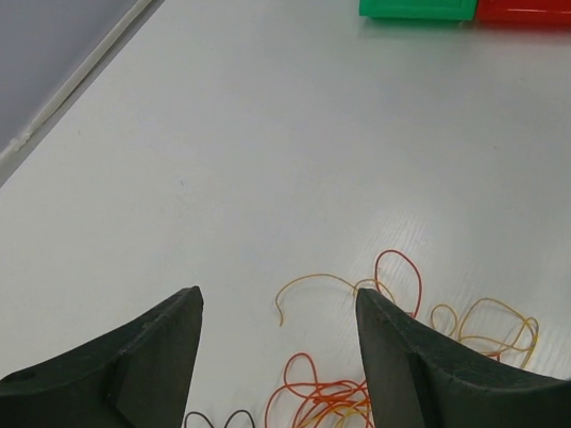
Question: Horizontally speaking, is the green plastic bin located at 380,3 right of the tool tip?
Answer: yes

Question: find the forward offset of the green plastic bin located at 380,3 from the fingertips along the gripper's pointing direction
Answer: Estimated 40.3 cm.

